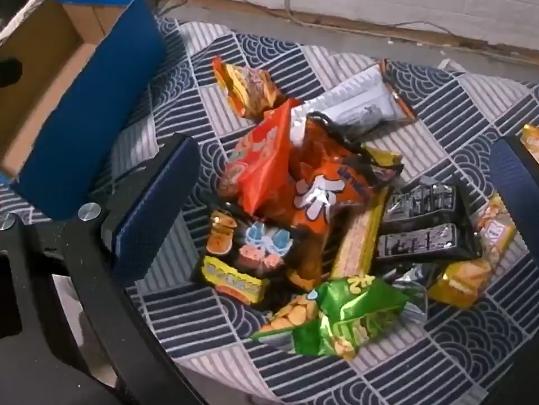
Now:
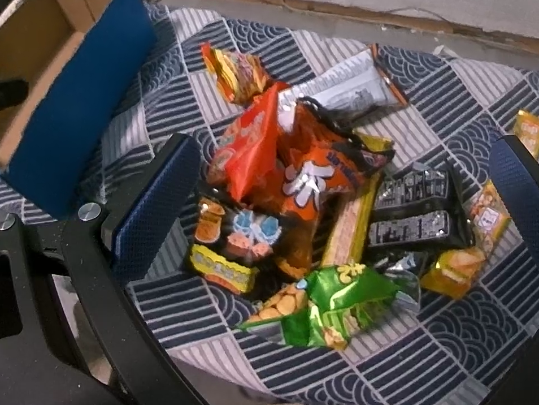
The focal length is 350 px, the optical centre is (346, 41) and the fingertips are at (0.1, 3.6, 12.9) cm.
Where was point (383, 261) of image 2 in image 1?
[391, 272]
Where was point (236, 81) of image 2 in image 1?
[247, 96]
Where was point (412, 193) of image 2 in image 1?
[420, 207]
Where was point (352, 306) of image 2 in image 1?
[362, 316]
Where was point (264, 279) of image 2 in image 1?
[274, 290]
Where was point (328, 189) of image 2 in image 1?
[338, 203]
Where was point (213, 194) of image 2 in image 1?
[225, 207]
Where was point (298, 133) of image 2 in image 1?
[308, 148]
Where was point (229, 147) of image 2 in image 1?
[240, 161]
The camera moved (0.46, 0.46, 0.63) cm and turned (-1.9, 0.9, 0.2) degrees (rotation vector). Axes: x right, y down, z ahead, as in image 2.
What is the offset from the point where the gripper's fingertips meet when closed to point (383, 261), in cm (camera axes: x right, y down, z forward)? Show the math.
Match in image 1: (391, 272)
Lens distortion: too large to triangulate
Depth ≈ 26.4 cm
Right of the camera ≈ 3.3 cm
Down from the camera ≈ 19.4 cm
Offset = (right, down, depth) - fingertips = (3.3, 19.4, 26.4) - (0.1, 3.6, 12.9) = (3.2, 15.8, 13.5) cm
Between the fingers? no
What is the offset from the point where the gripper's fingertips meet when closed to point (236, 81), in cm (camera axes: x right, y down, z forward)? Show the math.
Match in image 1: (247, 96)
Lens distortion: small
With the camera's turn undone = (247, 96) rotated by (1.9, -0.9, -0.2) degrees = (242, 85)
Parallax in x = 242 - 236 = 6 px, too small to triangulate
Depth ≈ 34.7 cm
Right of the camera ≈ -11.3 cm
Down from the camera ≈ 4.2 cm
Offset = (right, down, depth) - fingertips = (-11.3, 4.2, 34.7) - (0.1, 3.6, 12.9) = (-11.4, 0.6, 21.8) cm
Between the fingers? no
